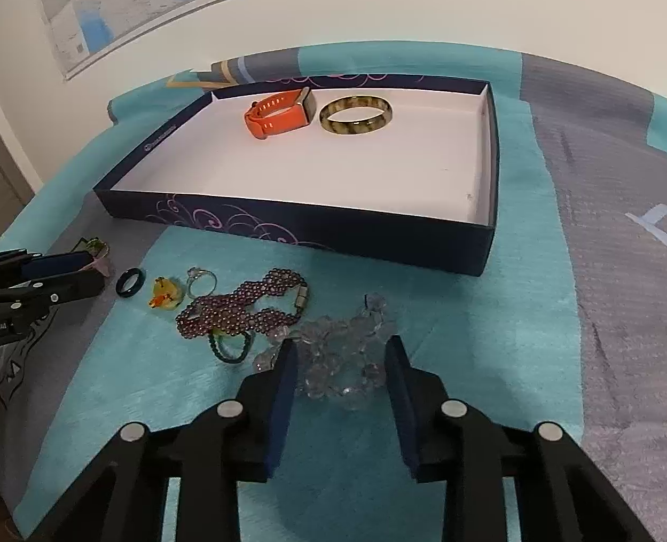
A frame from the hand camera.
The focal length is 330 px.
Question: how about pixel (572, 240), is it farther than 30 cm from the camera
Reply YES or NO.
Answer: NO

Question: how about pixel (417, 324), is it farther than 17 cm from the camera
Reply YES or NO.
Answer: NO

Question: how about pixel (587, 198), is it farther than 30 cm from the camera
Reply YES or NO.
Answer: NO

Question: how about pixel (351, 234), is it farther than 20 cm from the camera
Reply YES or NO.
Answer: NO

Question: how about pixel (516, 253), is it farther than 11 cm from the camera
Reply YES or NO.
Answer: YES

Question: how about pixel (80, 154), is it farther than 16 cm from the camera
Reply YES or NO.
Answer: YES

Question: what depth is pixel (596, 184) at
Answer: 16.6 cm

